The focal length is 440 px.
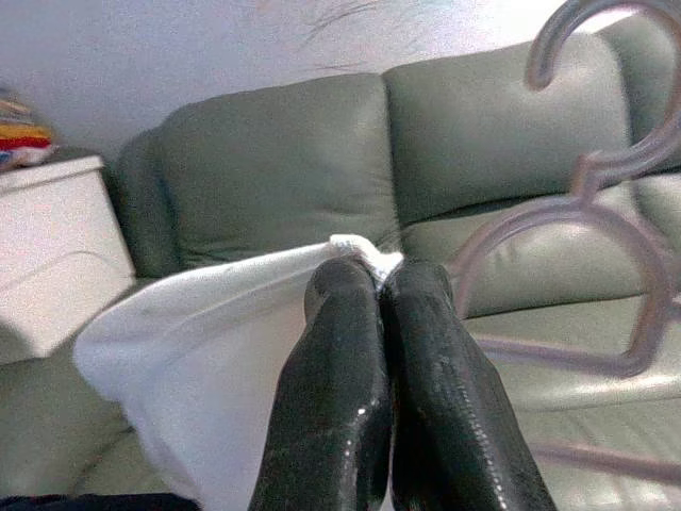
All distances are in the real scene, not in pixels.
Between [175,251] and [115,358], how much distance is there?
0.82 meters

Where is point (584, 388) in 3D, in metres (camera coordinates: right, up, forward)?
(0.374, -0.208, 0.666)

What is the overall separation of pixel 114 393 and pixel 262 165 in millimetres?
743

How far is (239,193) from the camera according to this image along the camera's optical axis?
89.0 centimetres

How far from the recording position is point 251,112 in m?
0.91

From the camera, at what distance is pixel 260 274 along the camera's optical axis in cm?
11.3

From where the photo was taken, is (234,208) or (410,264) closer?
(410,264)

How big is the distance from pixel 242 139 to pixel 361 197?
0.906 feet

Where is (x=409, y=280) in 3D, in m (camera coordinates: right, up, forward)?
(0.012, -0.005, 0.083)

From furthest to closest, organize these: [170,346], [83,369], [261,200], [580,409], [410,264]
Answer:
[261,200] > [580,409] > [83,369] > [170,346] > [410,264]

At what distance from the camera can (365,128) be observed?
3.019 feet

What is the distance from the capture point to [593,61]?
0.92 meters

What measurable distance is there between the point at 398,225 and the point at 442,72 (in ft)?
1.14

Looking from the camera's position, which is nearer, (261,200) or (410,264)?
(410,264)

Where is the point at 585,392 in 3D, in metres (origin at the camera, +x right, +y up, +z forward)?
(0.373, -0.213, 0.660)

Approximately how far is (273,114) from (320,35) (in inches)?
12.41

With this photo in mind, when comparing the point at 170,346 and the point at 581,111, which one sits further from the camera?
the point at 581,111

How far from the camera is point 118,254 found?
91.8 centimetres

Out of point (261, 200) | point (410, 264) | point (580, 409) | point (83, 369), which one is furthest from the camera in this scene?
point (261, 200)

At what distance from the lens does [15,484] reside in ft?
1.75

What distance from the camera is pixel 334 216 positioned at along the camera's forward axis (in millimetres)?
898

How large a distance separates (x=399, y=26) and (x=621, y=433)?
0.98 meters

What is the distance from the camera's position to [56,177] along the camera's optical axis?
81.2cm
